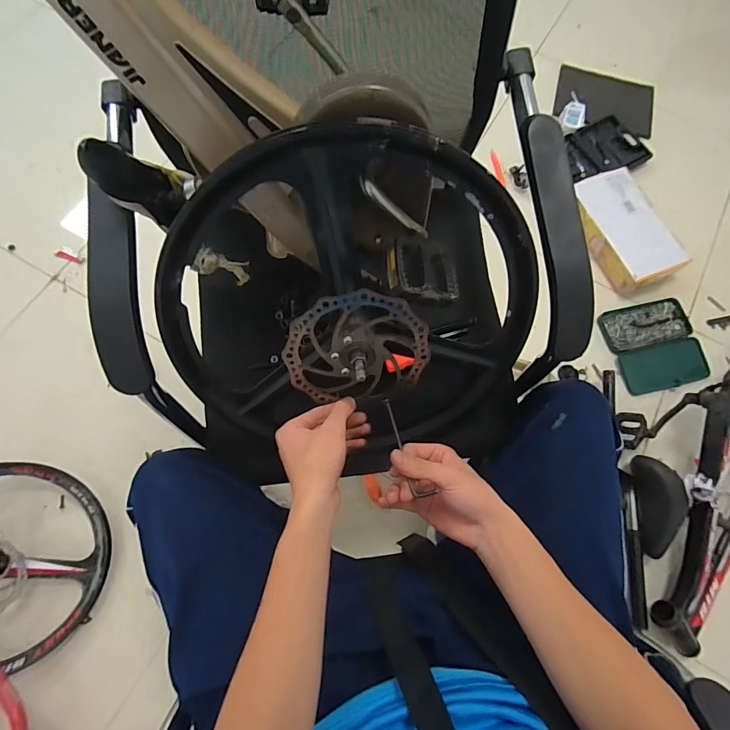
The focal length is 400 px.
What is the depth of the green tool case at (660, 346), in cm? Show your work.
Opposite edges: (634, 305), (670, 390)
Real size ≈ 25.7 cm
Size in the image = √((670 − 634)² + (390 − 305)²) = 92 px
Distance = focal length × real size / size in the image = 400 × 25.7 / 92 = 111.7 cm
